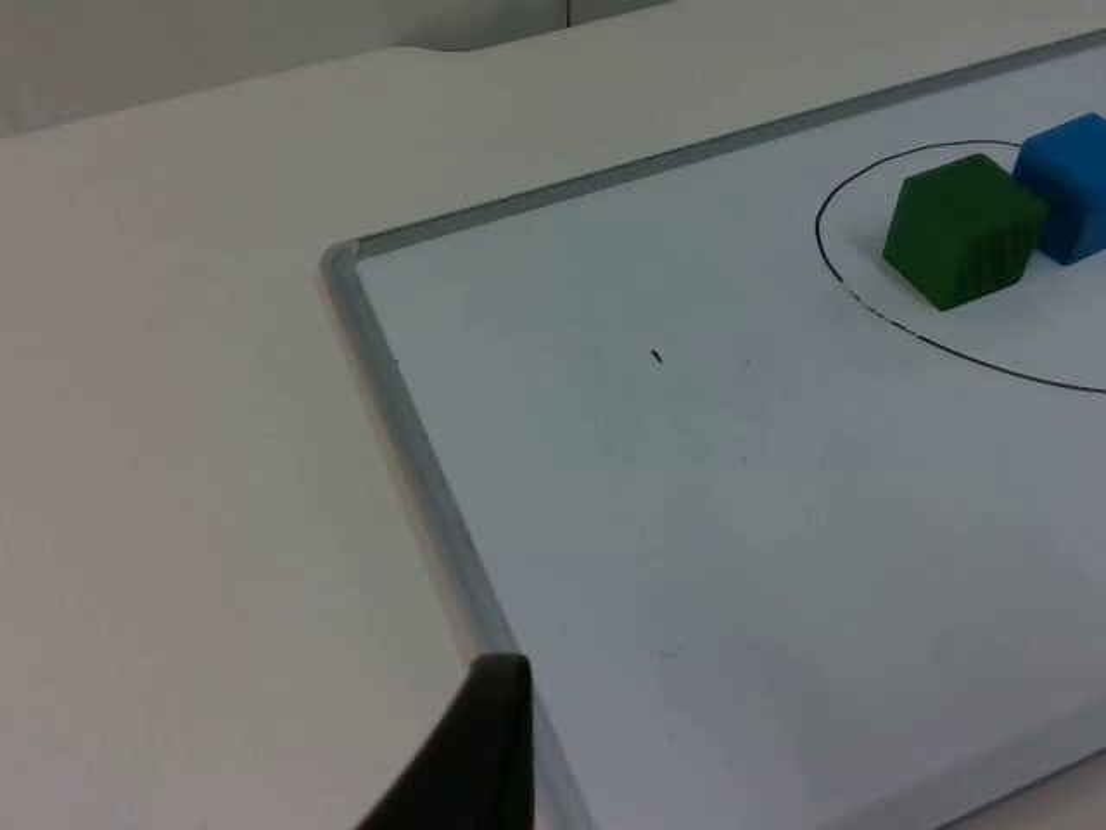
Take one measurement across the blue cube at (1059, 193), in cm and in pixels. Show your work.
Physical size ~ 6.8 cm
Endpoints: (1059, 127), (1059, 261)
Size in pixels = 261 - 127 = 134 px
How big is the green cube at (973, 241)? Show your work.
Physical size ~ 7.7 cm
Endpoints: (904, 185), (1018, 277)
Size in pixels = sqrt((1018 - 904)**2 + (277 - 185)**2) = 146 px
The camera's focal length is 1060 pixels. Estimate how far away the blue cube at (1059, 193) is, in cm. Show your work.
Depth = focal length * physical size / size in pixels = 1060 * 6.8 / 134 = 53.8 cm
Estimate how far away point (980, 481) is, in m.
0.470
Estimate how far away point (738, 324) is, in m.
0.538
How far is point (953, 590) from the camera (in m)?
0.434
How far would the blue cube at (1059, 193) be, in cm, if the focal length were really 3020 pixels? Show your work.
Depth = focal length * physical size / size in pixels = 3020 * 6.8 / 134 = 153.3 cm
